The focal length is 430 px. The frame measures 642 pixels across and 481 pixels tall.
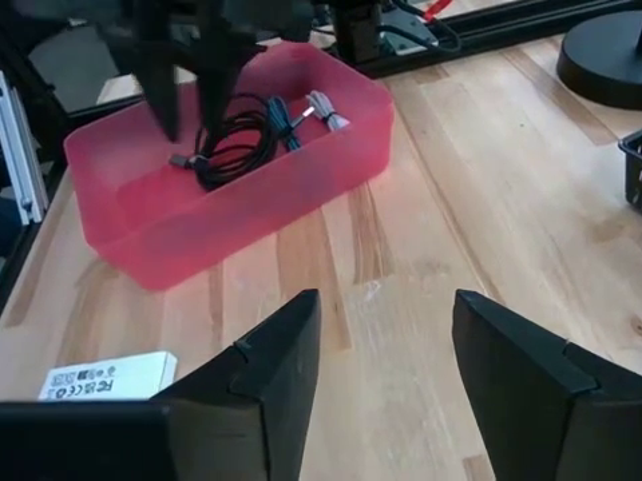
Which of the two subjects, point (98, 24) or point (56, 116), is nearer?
point (98, 24)

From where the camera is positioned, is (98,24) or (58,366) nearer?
(98,24)

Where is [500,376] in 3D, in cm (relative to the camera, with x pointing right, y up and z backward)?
(3.3, -2.5, -7.8)

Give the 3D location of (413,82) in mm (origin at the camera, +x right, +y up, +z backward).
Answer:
(105, 178, -484)

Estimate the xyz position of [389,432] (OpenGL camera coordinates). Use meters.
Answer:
(0.039, -0.107, -0.243)

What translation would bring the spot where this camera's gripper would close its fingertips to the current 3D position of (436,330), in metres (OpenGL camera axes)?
(0.056, -0.040, -0.169)

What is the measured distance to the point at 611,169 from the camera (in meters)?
0.335

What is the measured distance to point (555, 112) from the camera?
0.396 meters

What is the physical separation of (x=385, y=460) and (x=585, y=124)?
0.333 meters

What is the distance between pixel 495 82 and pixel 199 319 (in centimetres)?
37.6

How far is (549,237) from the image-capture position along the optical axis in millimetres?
305

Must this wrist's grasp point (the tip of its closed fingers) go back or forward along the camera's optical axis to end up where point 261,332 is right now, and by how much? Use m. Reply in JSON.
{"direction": "back", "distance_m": 0.027}

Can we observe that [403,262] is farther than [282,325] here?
Yes

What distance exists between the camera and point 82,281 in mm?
380

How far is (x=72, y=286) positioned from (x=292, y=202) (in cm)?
19.5

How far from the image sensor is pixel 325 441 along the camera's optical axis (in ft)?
0.812

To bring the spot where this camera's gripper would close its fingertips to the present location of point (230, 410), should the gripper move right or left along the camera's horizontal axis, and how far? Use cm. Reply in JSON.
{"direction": "left", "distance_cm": 2.8}

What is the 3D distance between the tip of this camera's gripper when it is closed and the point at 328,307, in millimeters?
202

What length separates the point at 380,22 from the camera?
1.566ft

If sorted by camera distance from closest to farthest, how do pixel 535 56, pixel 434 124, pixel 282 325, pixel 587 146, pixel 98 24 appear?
pixel 282 325 < pixel 98 24 < pixel 587 146 < pixel 434 124 < pixel 535 56

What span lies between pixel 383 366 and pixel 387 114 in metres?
0.193

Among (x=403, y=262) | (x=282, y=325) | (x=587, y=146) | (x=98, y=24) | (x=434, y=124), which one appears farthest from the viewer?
(x=434, y=124)

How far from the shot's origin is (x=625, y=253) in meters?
0.283

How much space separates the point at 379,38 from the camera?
48.5 centimetres

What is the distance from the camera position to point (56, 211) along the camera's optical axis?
455mm

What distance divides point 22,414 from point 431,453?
0.233 metres

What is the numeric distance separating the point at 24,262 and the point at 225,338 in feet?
0.758
